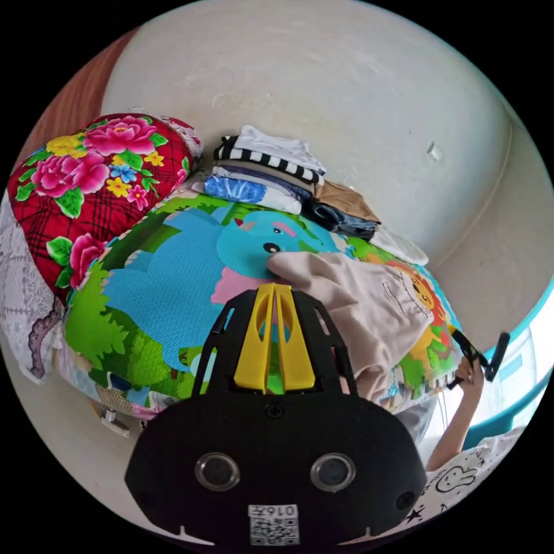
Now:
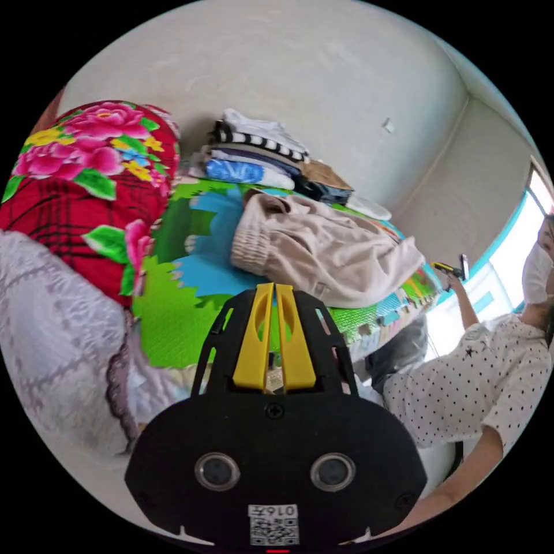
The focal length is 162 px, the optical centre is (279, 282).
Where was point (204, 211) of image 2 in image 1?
[171, 228]
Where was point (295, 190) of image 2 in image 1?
[303, 215]
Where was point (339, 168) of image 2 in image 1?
[373, 198]
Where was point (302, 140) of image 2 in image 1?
[330, 162]
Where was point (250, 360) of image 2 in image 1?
on the gripper
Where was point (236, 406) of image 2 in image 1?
on the gripper
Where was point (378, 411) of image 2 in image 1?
on the gripper
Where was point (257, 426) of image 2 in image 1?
on the gripper
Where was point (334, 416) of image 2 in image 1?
on the gripper
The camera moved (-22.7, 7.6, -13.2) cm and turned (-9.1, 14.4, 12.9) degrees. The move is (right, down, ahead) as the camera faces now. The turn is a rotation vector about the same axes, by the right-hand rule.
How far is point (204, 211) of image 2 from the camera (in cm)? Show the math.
Same point in image 1: (171, 228)
Lens distortion: too large to triangulate
Depth ≈ 41.6 cm
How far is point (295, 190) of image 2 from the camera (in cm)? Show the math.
Same point in image 1: (303, 215)
Lens distortion: too large to triangulate
Depth ≈ 79.7 cm
